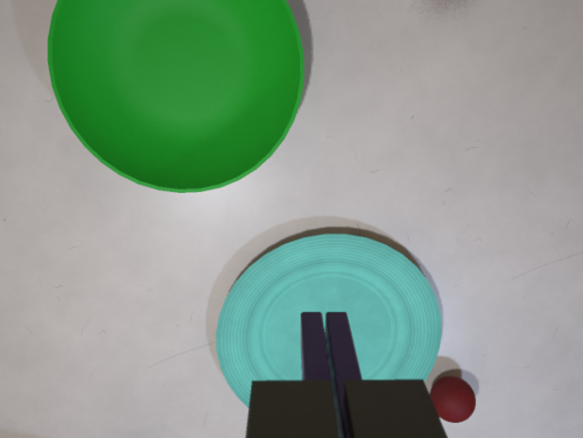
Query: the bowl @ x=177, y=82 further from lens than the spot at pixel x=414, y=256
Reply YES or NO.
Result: NO
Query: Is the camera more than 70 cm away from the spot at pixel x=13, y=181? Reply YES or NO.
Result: NO
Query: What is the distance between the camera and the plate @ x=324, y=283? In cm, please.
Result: 44.7 cm
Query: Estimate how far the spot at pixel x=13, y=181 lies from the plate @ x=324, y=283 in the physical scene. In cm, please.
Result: 28.0 cm
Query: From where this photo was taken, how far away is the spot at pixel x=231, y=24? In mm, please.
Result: 377 mm
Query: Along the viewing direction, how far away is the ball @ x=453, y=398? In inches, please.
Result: 17.8 in
